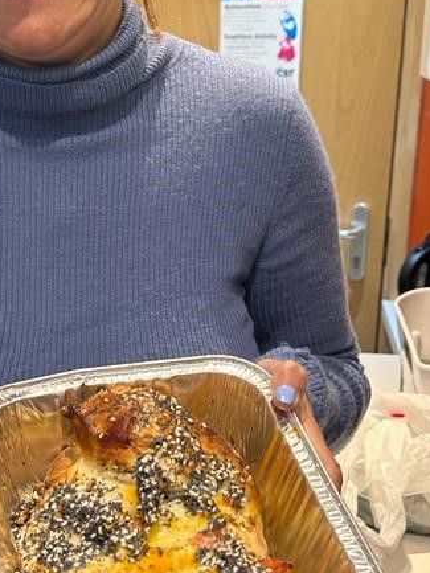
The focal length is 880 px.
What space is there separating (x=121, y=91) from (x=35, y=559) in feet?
1.47

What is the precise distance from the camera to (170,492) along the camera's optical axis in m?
0.69

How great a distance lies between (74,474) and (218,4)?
6.65 ft

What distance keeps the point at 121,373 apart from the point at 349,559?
0.25m

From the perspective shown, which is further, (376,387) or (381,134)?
(381,134)

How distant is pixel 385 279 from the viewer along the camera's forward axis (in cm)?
256

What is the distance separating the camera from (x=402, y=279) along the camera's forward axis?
204 centimetres

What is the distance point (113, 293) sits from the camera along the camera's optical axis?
0.82 meters

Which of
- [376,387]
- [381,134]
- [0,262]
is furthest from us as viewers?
[381,134]

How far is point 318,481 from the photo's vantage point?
2.25 feet

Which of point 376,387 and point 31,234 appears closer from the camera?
point 31,234

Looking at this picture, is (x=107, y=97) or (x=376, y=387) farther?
(x=376, y=387)

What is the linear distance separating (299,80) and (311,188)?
1.65m

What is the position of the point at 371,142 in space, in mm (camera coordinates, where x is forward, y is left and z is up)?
(2463, -417, 388)

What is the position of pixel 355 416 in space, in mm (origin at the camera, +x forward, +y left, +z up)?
(927, -143, -135)

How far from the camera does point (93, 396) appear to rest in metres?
0.75

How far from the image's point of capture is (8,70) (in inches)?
33.1

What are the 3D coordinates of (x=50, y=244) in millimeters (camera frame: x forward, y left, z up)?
(813, 153, 39)

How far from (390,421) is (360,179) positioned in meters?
1.31

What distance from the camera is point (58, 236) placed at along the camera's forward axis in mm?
816

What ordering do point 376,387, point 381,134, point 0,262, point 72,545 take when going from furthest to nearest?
point 381,134 → point 376,387 → point 0,262 → point 72,545

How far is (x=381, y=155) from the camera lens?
8.08ft

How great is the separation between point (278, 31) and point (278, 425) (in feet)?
6.25
